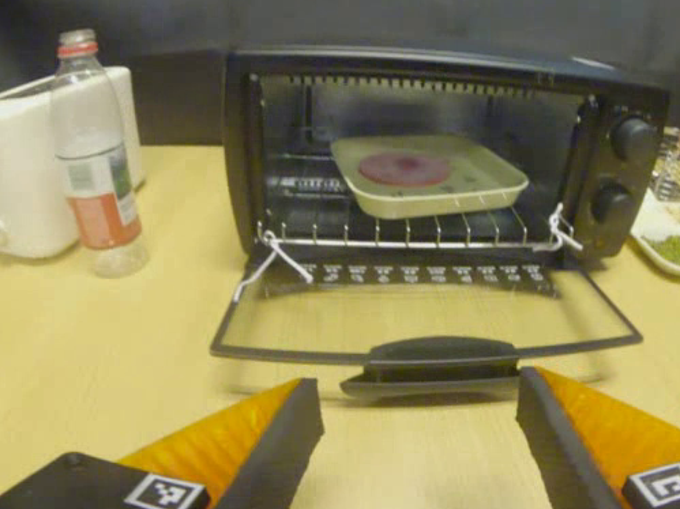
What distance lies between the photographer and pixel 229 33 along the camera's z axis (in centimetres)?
56.3

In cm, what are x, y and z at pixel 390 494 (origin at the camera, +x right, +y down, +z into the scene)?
(2.2, 16.0, 21.6)

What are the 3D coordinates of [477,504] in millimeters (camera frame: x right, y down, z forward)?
(70, 168, 204)

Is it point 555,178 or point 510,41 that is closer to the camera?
point 555,178

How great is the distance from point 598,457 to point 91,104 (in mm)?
395

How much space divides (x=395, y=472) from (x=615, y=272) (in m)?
0.319

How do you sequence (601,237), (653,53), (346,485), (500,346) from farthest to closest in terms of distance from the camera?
(653,53) → (601,237) → (500,346) → (346,485)

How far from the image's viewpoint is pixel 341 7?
535 mm

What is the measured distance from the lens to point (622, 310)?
0.338m

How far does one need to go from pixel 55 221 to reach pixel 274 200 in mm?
242

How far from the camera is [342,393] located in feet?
0.930

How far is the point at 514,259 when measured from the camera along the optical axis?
39.2cm

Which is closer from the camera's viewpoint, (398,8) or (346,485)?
(346,485)

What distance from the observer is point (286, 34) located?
56.3cm

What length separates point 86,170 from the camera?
32.2cm

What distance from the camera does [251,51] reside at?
277mm

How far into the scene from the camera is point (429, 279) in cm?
38.8

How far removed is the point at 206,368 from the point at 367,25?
1.798 ft

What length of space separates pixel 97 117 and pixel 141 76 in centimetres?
37.6

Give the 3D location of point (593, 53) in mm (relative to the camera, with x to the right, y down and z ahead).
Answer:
(396, -353, 533)

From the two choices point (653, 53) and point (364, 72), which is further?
point (653, 53)

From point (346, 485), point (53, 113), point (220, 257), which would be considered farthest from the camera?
point (220, 257)

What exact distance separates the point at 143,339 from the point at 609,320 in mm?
389
